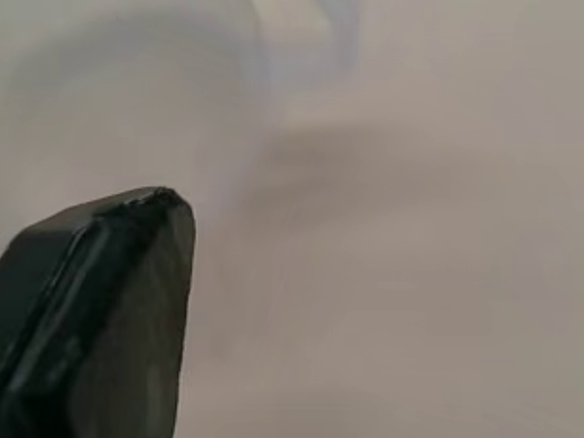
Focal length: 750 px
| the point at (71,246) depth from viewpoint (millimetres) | 70 |
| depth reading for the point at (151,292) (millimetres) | 78 |
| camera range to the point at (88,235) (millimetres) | 72 |
